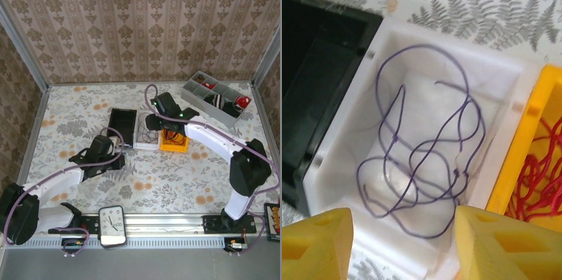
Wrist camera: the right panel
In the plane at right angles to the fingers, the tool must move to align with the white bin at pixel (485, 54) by 0.06 metres right and 0.04 metres up.
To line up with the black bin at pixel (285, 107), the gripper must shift left.
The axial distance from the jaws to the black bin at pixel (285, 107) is 0.20 metres.
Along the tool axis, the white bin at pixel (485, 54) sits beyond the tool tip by 0.12 metres.
